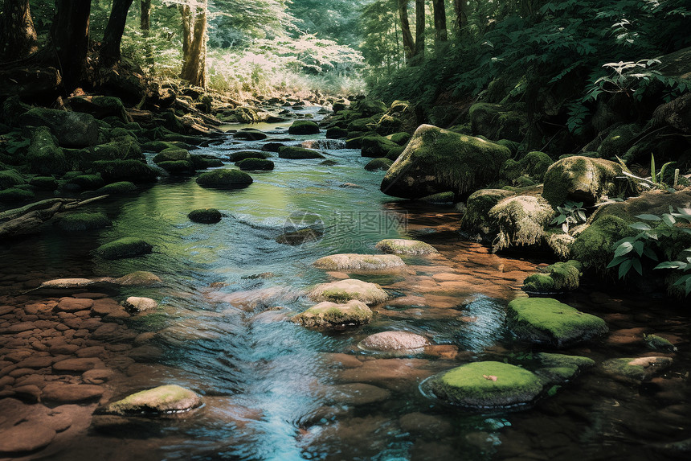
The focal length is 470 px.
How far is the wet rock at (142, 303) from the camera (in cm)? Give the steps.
Endpoints: (122, 304), (157, 304)
Real size ≈ 27.0 cm
Apparent size = 157 - 122 = 35 px
Depth = focal length * real size / apparent size = 470 * 27.0 / 35 = 362.6 cm
